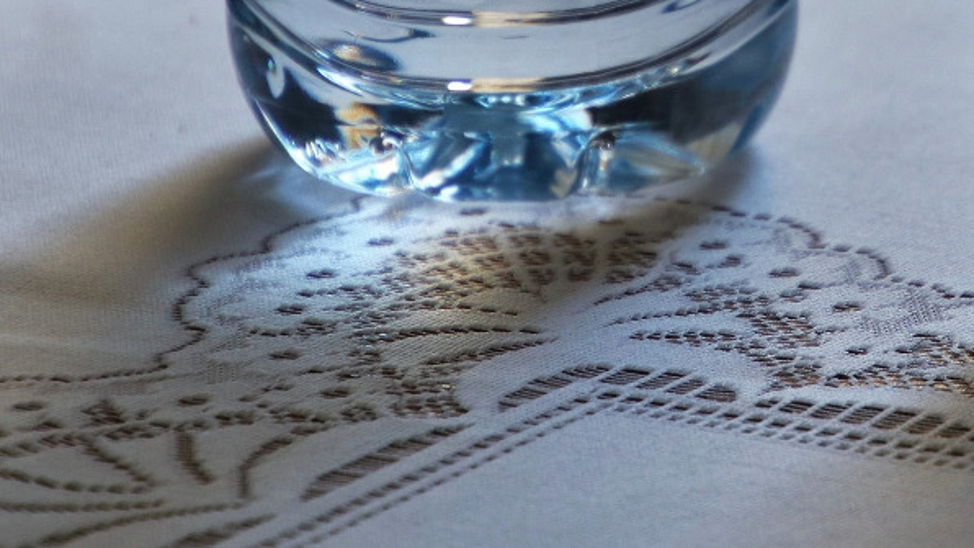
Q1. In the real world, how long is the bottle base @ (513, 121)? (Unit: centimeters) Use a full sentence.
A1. The maximum extent of the bottle base @ (513, 121) is roughly 9.1 cm.

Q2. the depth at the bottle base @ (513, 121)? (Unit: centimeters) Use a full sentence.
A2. From the look of it, the bottle base @ (513, 121) is 54.9 cm from the camera.

